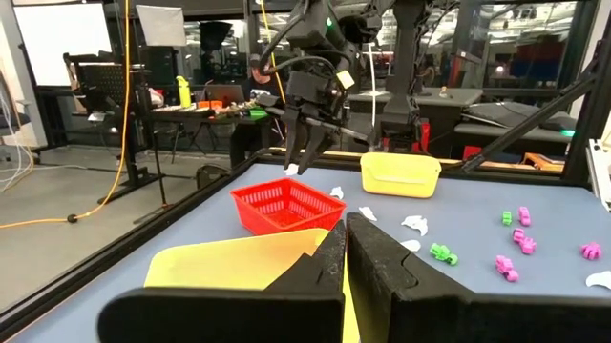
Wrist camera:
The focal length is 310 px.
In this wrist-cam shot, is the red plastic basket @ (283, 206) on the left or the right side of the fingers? Left
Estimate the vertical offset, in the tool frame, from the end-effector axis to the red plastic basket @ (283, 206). Down 18.2 cm
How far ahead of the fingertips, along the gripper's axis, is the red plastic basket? Roughly 39.6 cm
